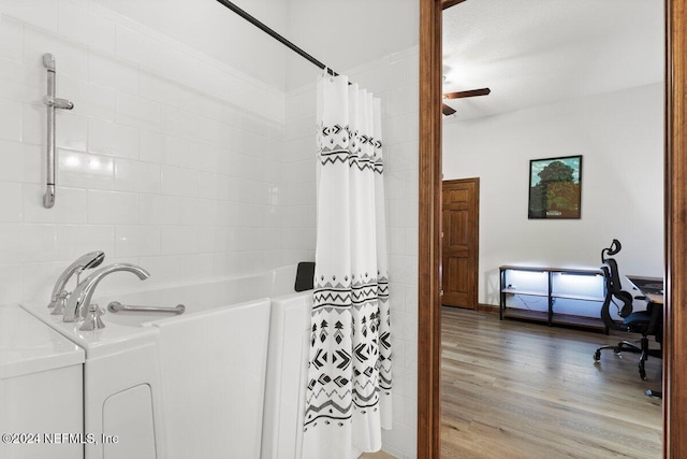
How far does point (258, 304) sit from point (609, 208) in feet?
8.99

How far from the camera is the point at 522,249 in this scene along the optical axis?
379 centimetres

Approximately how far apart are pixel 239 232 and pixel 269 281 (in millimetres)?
412

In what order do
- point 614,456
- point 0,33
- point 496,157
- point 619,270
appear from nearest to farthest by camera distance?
point 0,33 → point 614,456 → point 619,270 → point 496,157

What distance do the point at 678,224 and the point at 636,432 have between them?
1.44 m

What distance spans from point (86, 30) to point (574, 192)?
386 centimetres

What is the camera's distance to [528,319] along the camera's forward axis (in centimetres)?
348

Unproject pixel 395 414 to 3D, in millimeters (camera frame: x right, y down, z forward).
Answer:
(287, 1019, 1706)

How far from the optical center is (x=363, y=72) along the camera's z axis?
192cm

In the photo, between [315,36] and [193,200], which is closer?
[193,200]

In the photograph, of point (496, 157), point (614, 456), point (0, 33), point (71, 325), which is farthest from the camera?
point (496, 157)

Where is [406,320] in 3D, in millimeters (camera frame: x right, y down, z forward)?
(344, 500, 1692)

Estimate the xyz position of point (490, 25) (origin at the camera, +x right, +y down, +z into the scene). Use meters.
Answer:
(1.18, -1.64, 2.48)

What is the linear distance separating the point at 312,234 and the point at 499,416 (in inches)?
67.8

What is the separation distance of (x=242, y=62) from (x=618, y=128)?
9.25 feet

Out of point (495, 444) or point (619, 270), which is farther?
point (619, 270)

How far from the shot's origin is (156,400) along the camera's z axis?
2.93 feet

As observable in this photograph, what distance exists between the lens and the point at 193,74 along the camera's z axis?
1885 millimetres

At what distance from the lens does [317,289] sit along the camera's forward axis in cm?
147

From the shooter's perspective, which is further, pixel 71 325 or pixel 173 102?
pixel 173 102

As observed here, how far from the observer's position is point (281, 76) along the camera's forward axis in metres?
2.45

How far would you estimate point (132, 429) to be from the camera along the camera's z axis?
827 mm

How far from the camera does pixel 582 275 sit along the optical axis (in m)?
2.96
